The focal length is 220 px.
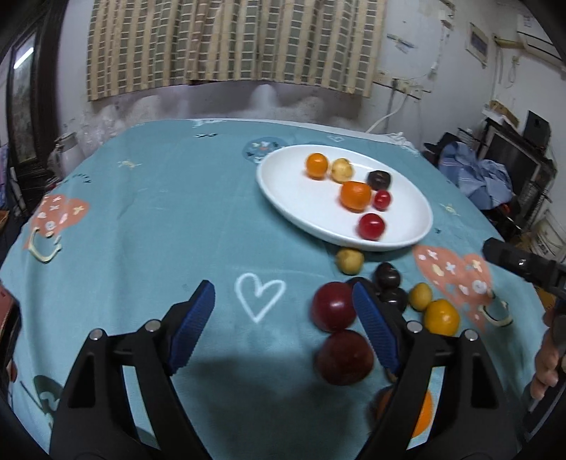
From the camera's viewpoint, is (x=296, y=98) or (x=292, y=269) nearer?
(x=292, y=269)

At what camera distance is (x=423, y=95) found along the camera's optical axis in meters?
0.916

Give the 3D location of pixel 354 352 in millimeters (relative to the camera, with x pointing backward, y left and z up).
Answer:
(-115, -46, -81)

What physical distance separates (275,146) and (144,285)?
0.345 meters

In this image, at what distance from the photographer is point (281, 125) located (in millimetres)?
544

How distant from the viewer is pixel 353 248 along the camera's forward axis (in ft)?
0.679

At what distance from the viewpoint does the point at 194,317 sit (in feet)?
0.265

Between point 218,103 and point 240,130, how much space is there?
24.32 inches

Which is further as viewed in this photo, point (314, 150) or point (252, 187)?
point (314, 150)

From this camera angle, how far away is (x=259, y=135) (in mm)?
454

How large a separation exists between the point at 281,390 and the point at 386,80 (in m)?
1.294

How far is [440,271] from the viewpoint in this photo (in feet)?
0.705

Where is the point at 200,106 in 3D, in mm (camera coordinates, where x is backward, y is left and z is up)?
(-908, 407, 584)

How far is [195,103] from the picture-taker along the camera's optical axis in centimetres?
89.5

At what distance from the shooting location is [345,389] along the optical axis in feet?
0.394

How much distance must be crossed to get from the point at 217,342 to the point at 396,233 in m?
0.240

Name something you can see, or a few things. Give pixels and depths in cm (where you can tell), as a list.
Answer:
- white oval plate (300,198): 28.9 cm
- tablecloth (141,219): 22.1 cm
- checked curtain (230,42): 60.8 cm
- red plum (332,306): 14.5 cm
- orange fruit (422,412)

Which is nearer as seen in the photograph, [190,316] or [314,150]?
[190,316]
